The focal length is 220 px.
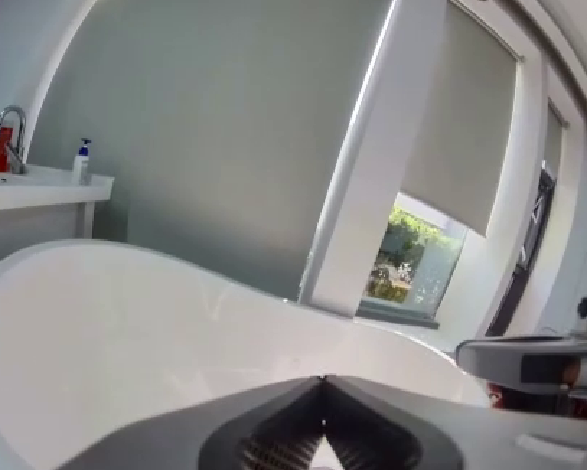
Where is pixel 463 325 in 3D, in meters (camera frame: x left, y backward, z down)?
(-1.014, -0.990, 0.507)

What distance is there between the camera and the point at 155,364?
0.529 meters

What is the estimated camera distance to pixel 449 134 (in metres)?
0.920

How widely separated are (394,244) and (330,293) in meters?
0.614

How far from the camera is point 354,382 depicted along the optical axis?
0.086m

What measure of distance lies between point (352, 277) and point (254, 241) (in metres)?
0.418

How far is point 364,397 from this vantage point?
0.073m

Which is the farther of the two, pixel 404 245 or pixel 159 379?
pixel 404 245

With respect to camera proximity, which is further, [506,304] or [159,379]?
[506,304]

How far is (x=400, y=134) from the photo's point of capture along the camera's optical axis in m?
0.748

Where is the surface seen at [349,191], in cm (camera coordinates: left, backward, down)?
(-19.3, -74.9, -15.7)

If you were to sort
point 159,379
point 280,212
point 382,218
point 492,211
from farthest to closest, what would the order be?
point 492,211 > point 280,212 > point 382,218 > point 159,379

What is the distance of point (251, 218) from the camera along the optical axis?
2.892ft

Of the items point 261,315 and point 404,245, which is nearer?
point 261,315

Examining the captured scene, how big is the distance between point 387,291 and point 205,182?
1127 millimetres

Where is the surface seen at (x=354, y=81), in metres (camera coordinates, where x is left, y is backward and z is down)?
(-0.245, -0.864, -0.687)

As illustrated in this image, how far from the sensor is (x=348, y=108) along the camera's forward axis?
0.878m

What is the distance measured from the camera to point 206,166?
0.838m

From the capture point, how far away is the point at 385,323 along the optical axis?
109.5 centimetres

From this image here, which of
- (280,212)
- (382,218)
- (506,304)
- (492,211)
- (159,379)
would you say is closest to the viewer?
(159,379)

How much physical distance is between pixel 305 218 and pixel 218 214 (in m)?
0.348

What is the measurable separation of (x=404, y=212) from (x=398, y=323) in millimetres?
664

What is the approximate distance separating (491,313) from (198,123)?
1.715m
